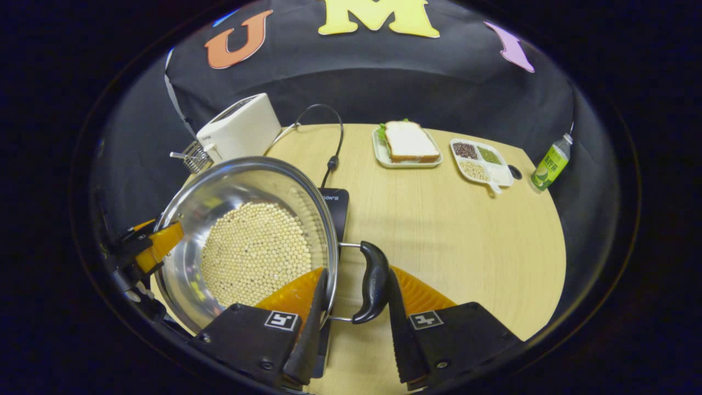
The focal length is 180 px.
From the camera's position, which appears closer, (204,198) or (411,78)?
(204,198)

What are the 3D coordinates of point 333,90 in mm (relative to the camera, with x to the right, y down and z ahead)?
(-63, -411, 464)

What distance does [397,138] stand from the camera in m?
0.356

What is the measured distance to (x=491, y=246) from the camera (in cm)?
23.0

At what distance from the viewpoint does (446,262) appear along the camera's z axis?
231 mm

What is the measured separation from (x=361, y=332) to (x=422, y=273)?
13.1cm

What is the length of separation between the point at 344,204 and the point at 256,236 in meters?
0.135

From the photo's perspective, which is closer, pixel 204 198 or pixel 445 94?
pixel 204 198

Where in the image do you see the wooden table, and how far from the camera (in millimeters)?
(471, 241), 244 millimeters

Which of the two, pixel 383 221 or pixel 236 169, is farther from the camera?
pixel 383 221

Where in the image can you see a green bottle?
(550,164)

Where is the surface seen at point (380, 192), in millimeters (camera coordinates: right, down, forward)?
(52, -19, 322)

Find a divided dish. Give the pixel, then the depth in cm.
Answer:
(502, 176), 29.9 cm

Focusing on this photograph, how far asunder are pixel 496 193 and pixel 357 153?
1.099ft

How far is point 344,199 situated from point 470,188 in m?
0.265

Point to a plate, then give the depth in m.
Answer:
(384, 156), 0.367 m

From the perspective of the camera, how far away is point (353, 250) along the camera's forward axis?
257 millimetres

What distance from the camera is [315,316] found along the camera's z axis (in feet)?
0.241

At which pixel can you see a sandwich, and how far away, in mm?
(408, 141), 349 mm

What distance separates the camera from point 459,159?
338mm

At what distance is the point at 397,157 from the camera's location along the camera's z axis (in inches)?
13.08

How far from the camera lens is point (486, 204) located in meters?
0.280
